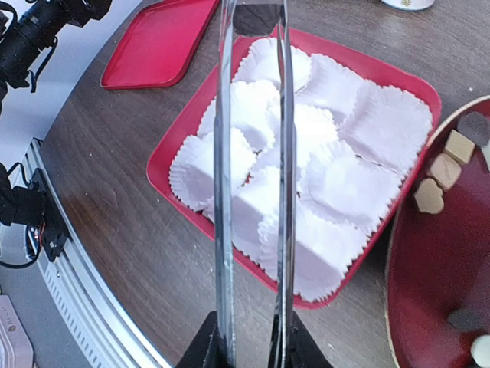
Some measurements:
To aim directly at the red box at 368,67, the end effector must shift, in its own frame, up.
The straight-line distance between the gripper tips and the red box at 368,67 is 7.8 inches.
